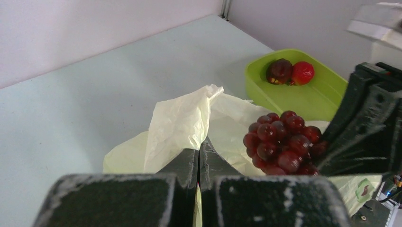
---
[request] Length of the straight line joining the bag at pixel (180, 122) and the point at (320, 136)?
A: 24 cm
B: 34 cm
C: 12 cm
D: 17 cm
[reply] D
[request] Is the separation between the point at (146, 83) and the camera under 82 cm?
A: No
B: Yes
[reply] B
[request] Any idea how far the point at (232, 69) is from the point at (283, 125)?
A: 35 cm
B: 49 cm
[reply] B
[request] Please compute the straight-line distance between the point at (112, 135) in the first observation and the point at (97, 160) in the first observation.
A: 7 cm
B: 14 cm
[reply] A
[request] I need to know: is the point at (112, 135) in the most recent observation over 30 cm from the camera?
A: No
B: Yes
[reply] B
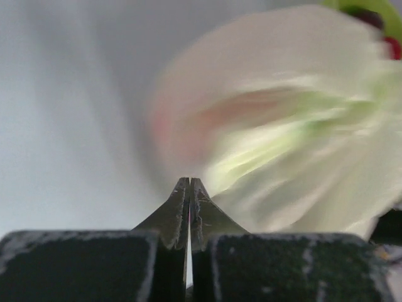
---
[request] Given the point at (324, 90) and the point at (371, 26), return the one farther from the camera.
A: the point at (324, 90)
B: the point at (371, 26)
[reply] B
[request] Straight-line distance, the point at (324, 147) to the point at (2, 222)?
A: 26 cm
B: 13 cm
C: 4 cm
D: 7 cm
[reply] A
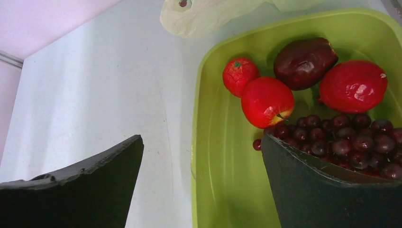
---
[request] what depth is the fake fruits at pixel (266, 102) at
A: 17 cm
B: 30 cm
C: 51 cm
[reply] B
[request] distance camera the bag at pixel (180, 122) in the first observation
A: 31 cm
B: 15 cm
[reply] B
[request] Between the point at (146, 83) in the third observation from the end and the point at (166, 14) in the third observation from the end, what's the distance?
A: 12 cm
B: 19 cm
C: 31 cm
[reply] C
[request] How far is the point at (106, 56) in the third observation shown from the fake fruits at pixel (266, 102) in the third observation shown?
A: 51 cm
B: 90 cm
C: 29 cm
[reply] A
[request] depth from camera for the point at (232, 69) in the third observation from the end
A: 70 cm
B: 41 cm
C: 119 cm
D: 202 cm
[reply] A
